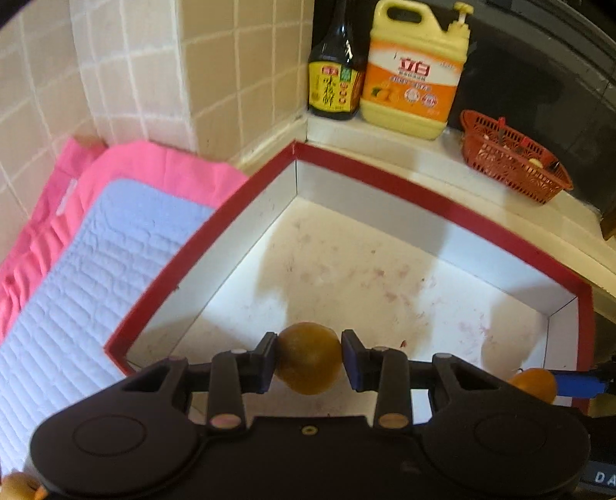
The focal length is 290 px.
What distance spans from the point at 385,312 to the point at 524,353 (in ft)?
0.47

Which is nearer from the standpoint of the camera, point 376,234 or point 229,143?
point 376,234

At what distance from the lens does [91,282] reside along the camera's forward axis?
8.86 inches

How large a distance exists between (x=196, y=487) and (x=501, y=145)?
0.50 meters

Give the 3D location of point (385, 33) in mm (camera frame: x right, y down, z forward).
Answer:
(107, -333, 290)

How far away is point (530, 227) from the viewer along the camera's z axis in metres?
0.37

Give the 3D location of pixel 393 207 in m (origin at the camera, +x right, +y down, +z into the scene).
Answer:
(0.072, -0.053, 0.233)

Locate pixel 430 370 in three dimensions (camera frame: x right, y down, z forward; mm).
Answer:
(42, 35, 90)

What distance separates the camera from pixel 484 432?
0.05 meters

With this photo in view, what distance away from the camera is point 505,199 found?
0.38 m

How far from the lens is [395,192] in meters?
0.22

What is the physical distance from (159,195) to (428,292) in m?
0.26

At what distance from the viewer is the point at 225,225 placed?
0.659ft

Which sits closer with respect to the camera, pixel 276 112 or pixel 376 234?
pixel 376 234

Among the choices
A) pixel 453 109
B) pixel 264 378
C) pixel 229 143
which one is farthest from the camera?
pixel 453 109

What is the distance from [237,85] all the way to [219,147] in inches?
2.88

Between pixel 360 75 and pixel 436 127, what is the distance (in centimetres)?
14.4

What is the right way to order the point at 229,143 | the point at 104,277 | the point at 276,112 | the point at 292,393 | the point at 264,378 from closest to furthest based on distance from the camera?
the point at 264,378, the point at 292,393, the point at 104,277, the point at 229,143, the point at 276,112

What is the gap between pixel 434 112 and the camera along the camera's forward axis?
1.189ft

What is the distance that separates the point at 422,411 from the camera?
17.1 centimetres

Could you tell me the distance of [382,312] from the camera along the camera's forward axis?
0.22 meters

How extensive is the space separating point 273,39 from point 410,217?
27.3 cm
